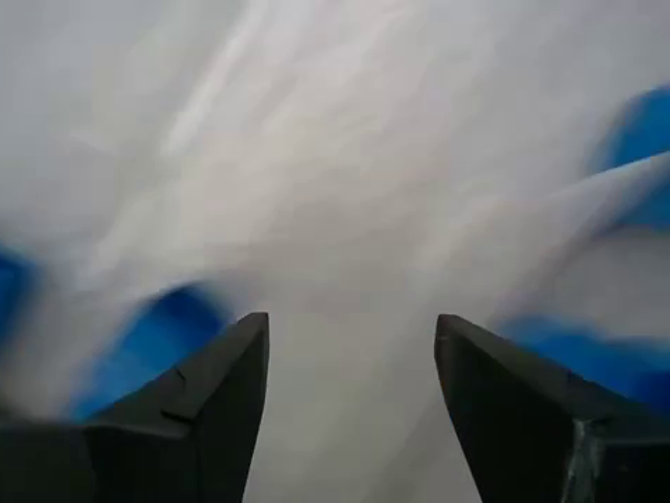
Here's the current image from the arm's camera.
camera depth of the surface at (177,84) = 0.209 meters
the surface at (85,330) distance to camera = 0.215 meters
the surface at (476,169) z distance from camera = 0.229 meters
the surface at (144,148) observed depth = 0.210 meters
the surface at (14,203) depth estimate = 0.205 meters
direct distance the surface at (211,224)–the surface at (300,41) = 0.097 meters
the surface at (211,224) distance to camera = 0.217 meters
